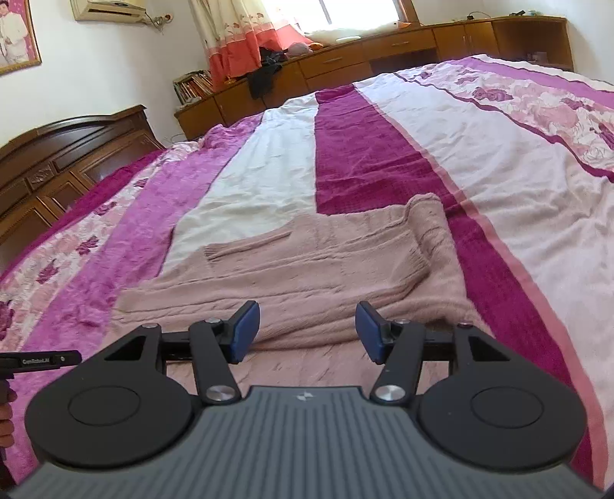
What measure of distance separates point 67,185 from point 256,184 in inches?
44.40

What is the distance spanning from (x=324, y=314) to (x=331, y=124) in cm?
63.2

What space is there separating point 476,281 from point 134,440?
24.0 centimetres

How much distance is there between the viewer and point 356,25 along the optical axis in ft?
6.546

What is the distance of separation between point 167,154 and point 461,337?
57.36 inches

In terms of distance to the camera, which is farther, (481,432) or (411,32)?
(411,32)

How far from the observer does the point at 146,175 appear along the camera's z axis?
1.140 m

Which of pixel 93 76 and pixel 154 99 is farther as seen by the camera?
pixel 154 99

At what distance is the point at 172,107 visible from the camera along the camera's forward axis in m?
2.220

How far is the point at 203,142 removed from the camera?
1409 mm

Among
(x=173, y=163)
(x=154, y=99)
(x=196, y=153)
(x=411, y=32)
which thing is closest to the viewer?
(x=173, y=163)

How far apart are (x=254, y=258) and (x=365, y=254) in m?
0.149

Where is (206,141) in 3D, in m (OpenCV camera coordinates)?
(-0.496, -0.484, 1.296)

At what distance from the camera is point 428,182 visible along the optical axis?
351 mm

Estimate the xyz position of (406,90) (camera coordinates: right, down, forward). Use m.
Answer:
(0.327, -0.492, 0.809)

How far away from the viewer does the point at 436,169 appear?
36.5 cm

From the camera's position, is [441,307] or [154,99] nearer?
[441,307]

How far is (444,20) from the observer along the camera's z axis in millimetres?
1880

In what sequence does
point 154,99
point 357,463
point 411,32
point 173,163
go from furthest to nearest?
point 154,99 > point 411,32 > point 173,163 > point 357,463

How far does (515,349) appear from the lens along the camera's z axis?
0.138 metres

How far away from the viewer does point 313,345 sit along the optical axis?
0.223m

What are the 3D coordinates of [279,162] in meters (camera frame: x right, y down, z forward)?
(-0.063, -0.176, 0.634)

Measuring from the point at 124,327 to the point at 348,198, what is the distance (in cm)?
37.0
